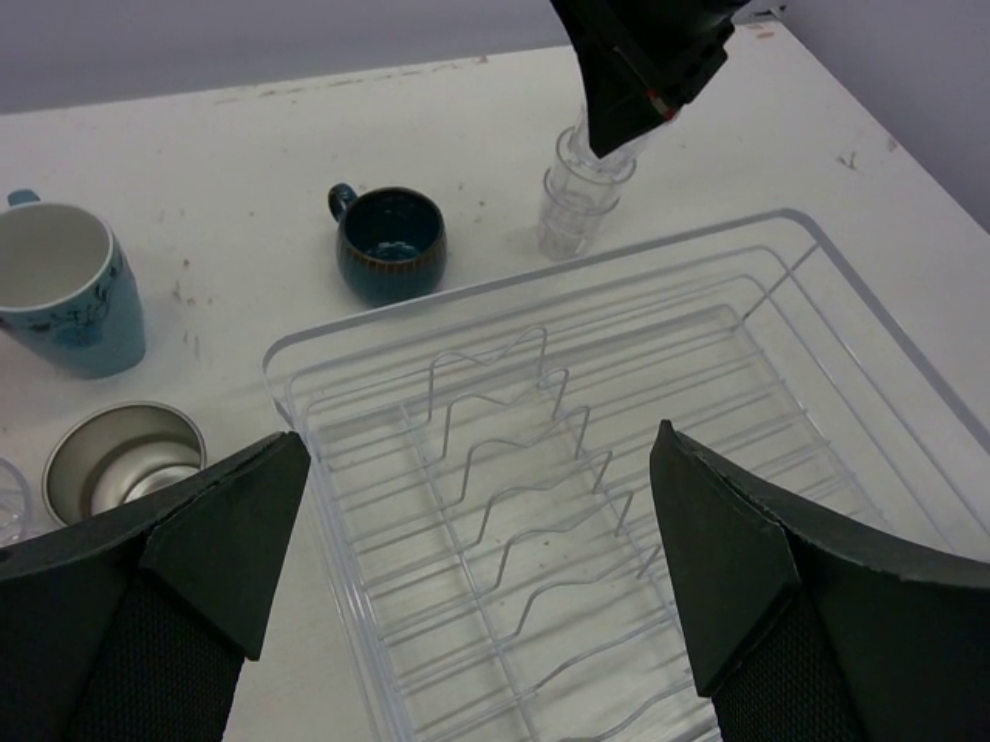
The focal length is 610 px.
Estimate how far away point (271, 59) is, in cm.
59.9
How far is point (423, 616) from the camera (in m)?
0.374
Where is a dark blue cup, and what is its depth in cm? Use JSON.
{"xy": [390, 232], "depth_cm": 49.1}
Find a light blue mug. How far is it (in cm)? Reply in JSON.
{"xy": [70, 305], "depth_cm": 32.8}
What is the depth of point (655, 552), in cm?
41.5
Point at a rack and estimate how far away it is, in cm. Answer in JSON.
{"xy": [480, 428], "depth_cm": 44.2}
